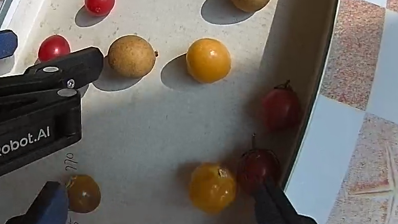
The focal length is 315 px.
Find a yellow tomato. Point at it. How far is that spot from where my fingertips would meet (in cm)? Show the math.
Where the fingertips would meet: at (162, 191), depth ≈ 12.9 cm
Yellow tomato: at (212, 187), depth ≈ 14.5 cm
Ahead = object depth - fingertip depth = 14.5 - 12.9 = 1.6 cm
Right of the fingertips ≈ 2.4 cm
Down from the fingertips ≈ 0.3 cm
Total distance = √(ahead² + right² + down²) = √(1.6² + 2.4² + 0.3²) = 2.9 cm
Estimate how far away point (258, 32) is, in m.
0.17
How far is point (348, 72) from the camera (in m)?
0.15
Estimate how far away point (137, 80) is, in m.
0.19
